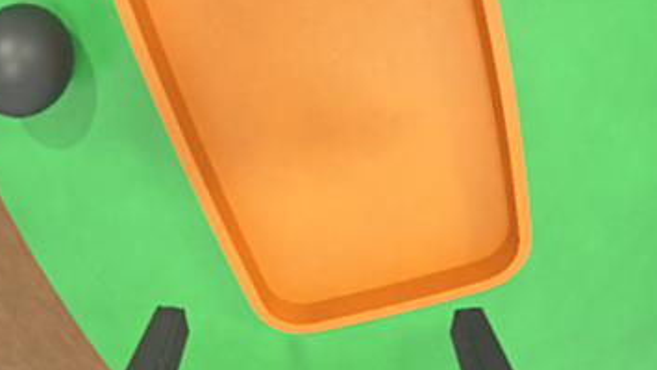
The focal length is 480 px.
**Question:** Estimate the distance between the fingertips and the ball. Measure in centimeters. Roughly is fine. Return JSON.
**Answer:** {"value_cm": 17}

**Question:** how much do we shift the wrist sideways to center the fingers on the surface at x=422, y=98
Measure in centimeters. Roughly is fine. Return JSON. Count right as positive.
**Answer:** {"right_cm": 5}

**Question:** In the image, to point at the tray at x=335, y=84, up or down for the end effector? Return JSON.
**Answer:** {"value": "up"}

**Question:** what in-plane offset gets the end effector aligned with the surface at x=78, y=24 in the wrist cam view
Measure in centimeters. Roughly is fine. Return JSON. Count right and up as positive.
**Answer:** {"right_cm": -13, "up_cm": 6}

